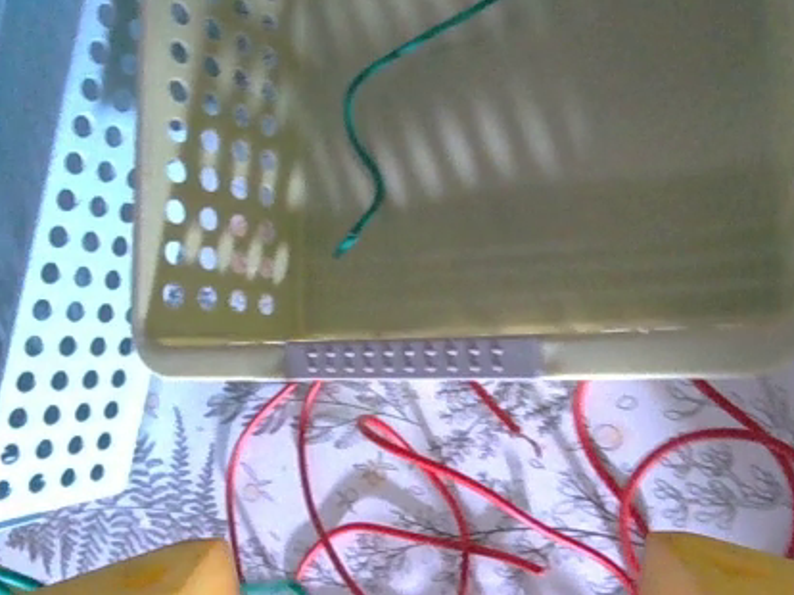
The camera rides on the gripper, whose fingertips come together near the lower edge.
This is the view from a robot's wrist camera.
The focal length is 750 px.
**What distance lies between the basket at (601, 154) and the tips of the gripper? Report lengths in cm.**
19.9 centimeters

